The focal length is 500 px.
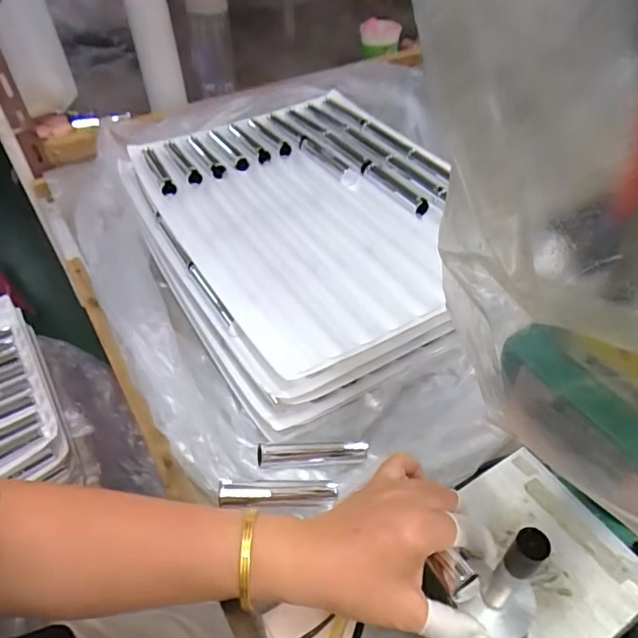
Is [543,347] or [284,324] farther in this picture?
[284,324]

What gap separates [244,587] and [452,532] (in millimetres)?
132

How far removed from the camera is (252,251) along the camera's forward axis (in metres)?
0.49

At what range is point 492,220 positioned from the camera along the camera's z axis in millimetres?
146

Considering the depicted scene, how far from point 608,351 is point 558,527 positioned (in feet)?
0.79

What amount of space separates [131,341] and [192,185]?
0.22 metres

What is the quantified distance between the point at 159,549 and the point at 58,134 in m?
0.72

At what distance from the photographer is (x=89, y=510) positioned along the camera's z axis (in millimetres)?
322

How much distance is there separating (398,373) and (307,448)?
0.336ft

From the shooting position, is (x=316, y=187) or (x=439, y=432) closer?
(x=439, y=432)

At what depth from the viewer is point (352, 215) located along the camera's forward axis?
53.5 cm

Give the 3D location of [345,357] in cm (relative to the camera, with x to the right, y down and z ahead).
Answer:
(2.0, 3.0, 38.9)

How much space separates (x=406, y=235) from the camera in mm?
504

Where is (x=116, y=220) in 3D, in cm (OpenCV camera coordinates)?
(-27.5, -13.3, 67.7)

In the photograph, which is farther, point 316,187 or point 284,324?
point 316,187

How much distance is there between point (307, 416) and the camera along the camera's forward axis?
16.26 inches

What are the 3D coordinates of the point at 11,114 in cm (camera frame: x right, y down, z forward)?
(-43.7, -29.1, 71.1)

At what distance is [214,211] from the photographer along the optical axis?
54.6cm

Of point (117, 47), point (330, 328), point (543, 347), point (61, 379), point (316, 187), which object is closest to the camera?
point (543, 347)

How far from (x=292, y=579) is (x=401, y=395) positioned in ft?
0.61

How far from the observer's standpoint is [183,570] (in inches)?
12.09

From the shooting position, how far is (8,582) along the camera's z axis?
0.989 ft

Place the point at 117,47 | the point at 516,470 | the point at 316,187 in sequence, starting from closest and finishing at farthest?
the point at 516,470 → the point at 316,187 → the point at 117,47
